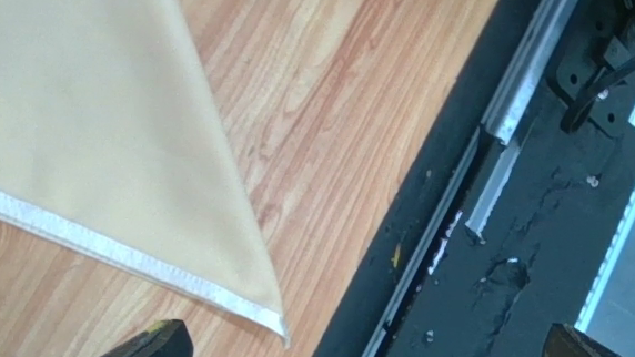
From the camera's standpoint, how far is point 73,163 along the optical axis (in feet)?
1.020

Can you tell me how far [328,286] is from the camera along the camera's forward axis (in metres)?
0.364

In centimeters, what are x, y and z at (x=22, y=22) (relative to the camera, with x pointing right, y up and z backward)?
(-11.7, 6.1, -30.4)

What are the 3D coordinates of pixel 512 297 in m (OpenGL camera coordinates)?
(0.116, -0.071, -0.416)

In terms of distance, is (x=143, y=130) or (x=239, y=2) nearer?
(x=143, y=130)

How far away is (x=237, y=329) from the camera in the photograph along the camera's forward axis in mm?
343

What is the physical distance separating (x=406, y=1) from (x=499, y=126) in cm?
9.0

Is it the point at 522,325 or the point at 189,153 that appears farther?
the point at 522,325

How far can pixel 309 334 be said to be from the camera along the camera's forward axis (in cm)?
35.8

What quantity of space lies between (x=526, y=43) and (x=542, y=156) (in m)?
0.068

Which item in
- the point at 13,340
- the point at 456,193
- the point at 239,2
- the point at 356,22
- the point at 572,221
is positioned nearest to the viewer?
the point at 13,340

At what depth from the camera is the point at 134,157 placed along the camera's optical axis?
12.70 inches

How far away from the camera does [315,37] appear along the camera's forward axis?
36.4cm

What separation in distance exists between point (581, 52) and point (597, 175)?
0.253ft

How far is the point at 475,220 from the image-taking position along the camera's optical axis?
40.8 cm

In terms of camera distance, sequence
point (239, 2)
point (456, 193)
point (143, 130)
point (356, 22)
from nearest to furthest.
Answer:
point (143, 130) → point (239, 2) → point (356, 22) → point (456, 193)

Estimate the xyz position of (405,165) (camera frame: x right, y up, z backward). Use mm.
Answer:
(48, 6, -389)

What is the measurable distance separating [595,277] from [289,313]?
213 mm

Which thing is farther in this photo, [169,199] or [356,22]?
[356,22]

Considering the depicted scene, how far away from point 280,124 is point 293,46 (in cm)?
3.9

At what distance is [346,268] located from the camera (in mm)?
369

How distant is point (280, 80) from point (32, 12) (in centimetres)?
11.0

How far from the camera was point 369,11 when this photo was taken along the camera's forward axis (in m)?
0.379
